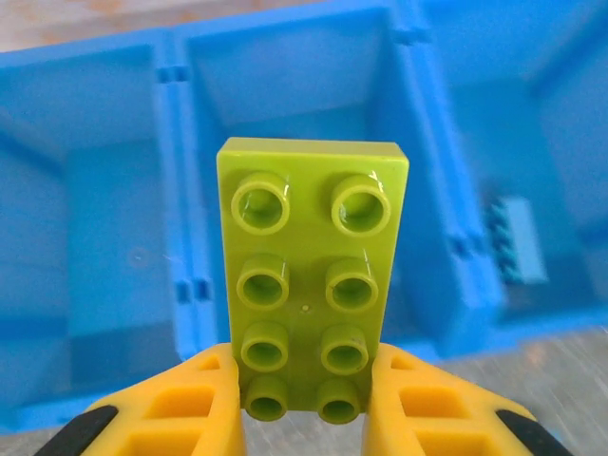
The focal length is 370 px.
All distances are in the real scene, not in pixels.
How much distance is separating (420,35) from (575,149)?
17.1 centimetres

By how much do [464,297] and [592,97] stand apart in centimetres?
20.4

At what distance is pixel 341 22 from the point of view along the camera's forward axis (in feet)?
0.800

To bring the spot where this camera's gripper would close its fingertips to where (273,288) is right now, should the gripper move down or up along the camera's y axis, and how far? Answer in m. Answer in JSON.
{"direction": "up", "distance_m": 0.022}

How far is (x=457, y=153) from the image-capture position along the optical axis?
0.704ft

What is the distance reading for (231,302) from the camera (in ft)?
0.257

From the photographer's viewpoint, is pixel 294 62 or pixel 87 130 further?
pixel 87 130

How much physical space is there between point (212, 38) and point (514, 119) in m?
0.269

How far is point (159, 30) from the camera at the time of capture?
23.9 centimetres

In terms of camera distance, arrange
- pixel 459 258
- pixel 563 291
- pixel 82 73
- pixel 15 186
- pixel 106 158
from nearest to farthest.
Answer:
1. pixel 459 258
2. pixel 82 73
3. pixel 15 186
4. pixel 563 291
5. pixel 106 158

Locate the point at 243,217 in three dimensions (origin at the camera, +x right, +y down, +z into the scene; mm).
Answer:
(-10, -2, 68)

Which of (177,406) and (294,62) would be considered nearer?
(177,406)

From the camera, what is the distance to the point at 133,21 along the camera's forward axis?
372 millimetres

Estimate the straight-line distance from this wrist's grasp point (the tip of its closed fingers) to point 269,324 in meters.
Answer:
0.022

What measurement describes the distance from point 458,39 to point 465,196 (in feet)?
0.471

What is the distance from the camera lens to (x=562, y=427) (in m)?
0.282

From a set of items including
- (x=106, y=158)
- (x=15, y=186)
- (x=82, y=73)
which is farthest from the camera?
(x=106, y=158)

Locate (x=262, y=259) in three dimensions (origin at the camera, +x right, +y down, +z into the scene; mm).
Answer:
(-7, 6, 73)

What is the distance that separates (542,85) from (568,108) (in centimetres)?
3.7

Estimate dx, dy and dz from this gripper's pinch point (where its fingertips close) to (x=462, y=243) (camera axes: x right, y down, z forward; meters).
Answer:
(0.088, -0.027, 0.110)

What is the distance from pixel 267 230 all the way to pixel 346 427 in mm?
270

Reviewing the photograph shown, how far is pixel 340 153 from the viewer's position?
67 millimetres

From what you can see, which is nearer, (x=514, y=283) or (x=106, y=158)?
(x=514, y=283)

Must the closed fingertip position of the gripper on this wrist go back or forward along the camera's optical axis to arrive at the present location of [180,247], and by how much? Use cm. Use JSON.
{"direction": "forward", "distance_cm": 11.4}

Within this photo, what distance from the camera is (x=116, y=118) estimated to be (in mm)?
304

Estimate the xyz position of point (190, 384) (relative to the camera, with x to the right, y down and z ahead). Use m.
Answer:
(-0.021, 0.030, 0.072)

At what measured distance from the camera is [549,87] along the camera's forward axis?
315mm
